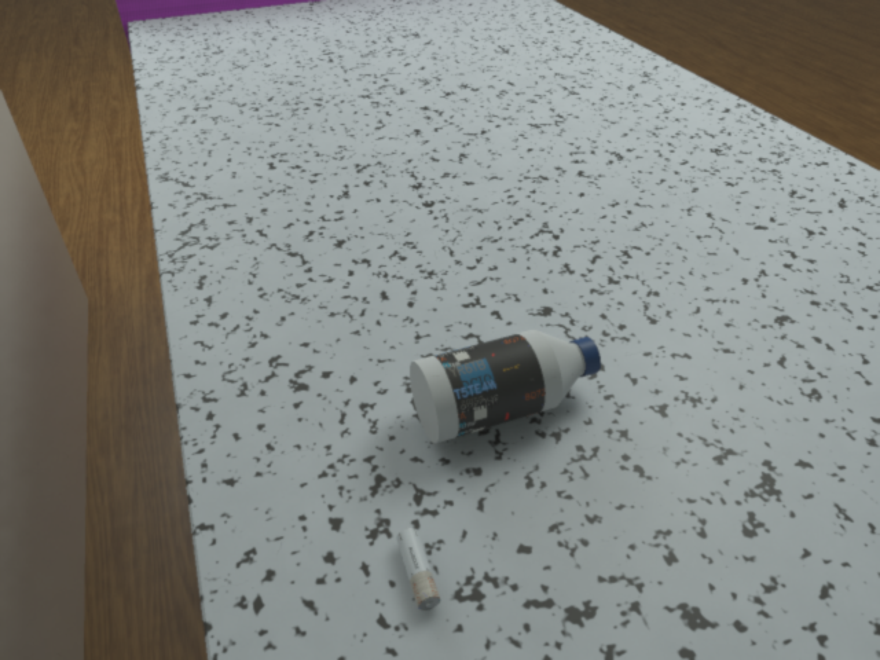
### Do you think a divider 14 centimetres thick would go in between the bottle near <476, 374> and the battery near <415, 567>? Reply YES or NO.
NO.

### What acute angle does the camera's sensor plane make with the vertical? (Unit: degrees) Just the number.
40

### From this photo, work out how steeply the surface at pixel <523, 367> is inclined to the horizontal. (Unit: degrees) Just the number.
35

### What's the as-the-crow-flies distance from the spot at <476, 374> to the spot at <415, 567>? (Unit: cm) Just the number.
14

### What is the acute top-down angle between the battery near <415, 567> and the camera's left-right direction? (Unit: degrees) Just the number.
72

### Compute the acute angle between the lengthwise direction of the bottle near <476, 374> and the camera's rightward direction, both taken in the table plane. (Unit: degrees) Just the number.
21

